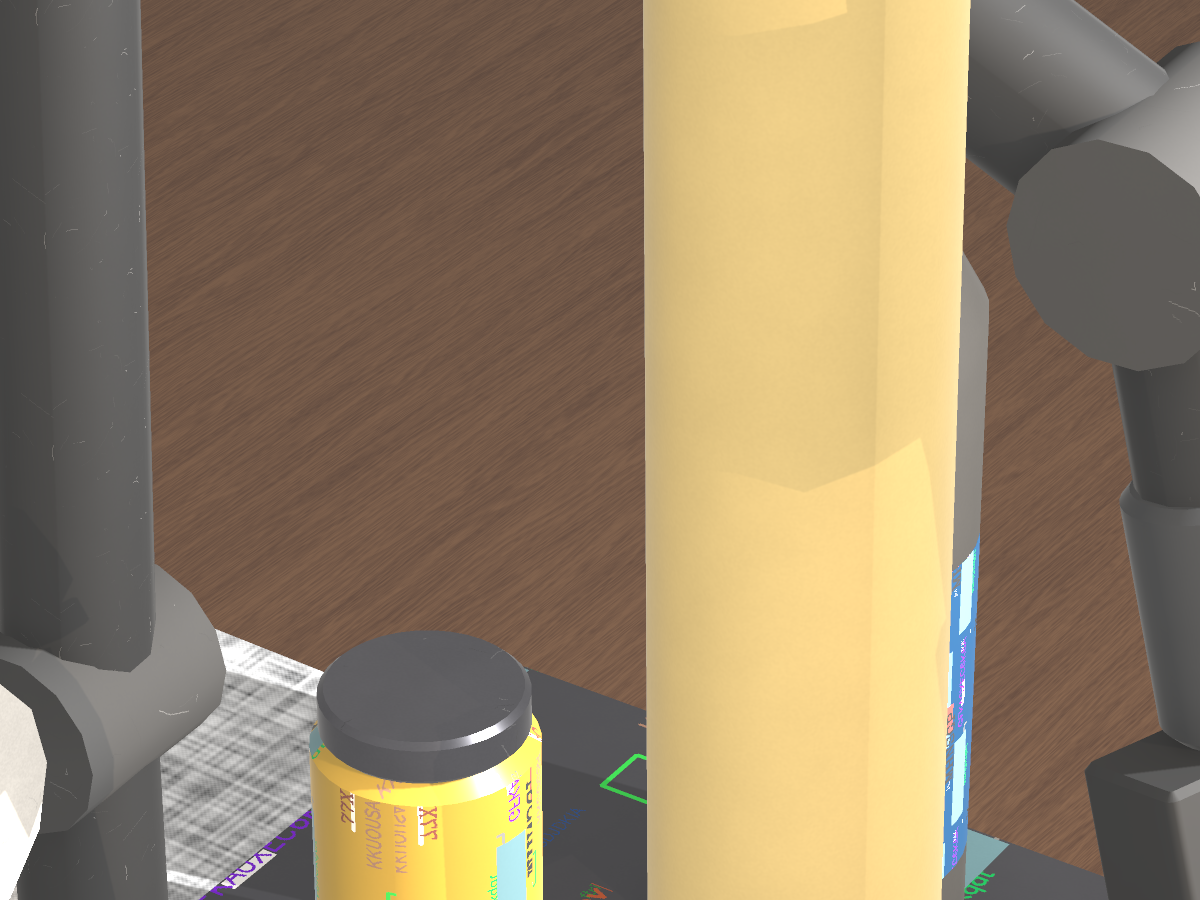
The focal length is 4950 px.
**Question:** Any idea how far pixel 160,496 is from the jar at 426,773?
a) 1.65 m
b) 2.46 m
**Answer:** a

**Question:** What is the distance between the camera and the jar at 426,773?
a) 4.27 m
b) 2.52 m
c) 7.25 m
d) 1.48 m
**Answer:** d

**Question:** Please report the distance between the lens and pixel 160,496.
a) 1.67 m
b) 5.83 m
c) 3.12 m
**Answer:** c

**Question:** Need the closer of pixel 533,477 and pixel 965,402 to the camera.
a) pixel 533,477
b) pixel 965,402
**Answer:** b

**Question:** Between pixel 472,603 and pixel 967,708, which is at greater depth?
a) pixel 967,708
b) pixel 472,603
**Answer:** b

